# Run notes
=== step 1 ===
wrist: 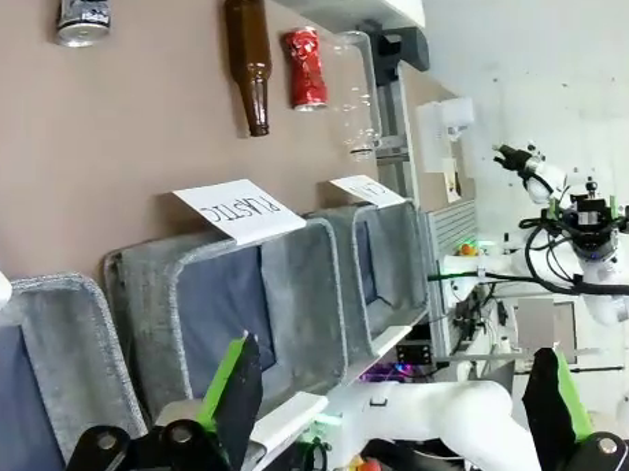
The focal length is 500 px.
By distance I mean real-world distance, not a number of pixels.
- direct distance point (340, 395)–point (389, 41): 263 cm
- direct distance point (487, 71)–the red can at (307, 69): 278 cm
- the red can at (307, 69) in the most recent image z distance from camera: 73 cm
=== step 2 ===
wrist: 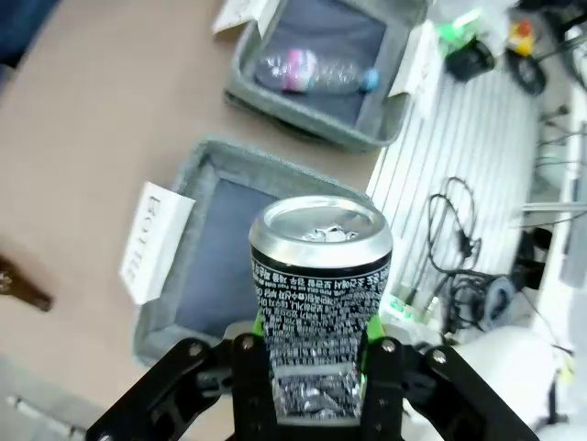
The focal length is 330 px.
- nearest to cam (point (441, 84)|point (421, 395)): point (421, 395)
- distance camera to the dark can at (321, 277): 10 cm
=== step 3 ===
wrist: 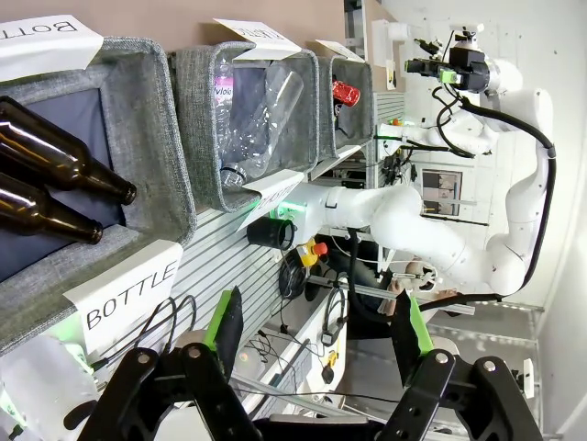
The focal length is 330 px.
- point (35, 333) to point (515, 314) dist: 432 cm
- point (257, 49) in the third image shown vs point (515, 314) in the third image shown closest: point (257, 49) in the third image shown
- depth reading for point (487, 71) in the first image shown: 310 cm
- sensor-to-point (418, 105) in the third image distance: 282 cm
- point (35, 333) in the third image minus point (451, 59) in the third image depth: -35 cm
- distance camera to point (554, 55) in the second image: 70 cm
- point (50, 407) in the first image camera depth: 36 cm
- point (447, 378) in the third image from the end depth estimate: 196 cm
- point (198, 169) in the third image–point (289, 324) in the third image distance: 81 cm
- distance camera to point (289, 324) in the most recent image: 110 cm
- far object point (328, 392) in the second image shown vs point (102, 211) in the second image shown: point (102, 211) in the second image shown
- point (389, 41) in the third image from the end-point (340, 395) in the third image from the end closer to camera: point (340, 395) in the third image from the end
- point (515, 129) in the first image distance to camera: 308 cm
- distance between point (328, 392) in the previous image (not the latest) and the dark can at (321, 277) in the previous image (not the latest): 5 cm
